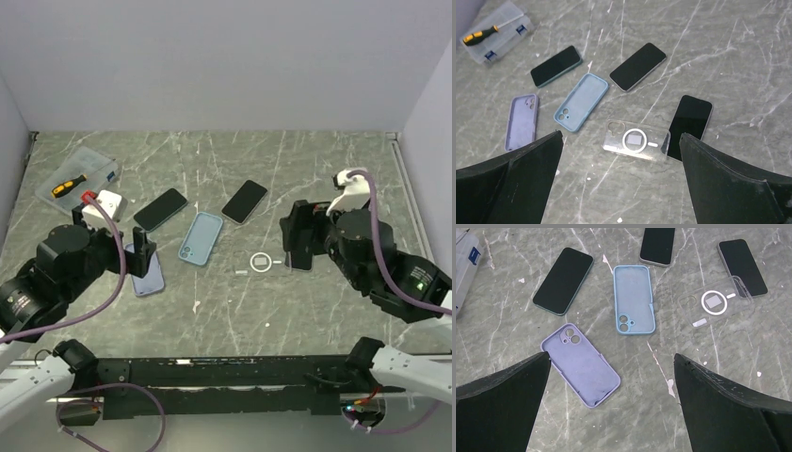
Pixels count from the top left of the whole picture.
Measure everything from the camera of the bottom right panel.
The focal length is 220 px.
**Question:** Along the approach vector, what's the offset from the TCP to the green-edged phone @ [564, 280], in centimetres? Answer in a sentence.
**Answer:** The remaining forward travel before the fingers are even with the green-edged phone @ [564, 280] is 27.7 cm.

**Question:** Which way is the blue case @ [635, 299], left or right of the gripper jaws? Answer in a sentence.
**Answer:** Aligning the TCP with the blue case @ [635, 299] requires a shift to the right.

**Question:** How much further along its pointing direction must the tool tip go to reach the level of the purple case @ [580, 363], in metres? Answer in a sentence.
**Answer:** Ignoring sideways offset, the purple case @ [580, 363] is ahead of the fingertips along the gripper's axis by 0.124 m.

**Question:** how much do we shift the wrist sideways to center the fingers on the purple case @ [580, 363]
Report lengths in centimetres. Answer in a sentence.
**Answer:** Taken left-right from the claw, the purple case @ [580, 363] is located 6.6 cm to the left.

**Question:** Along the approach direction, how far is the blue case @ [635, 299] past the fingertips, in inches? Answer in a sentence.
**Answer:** In the gripper's forward direction, the gap from the tips to the blue case @ [635, 299] measures 9.9 in.

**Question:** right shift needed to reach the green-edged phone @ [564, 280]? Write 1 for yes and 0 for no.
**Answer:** 0

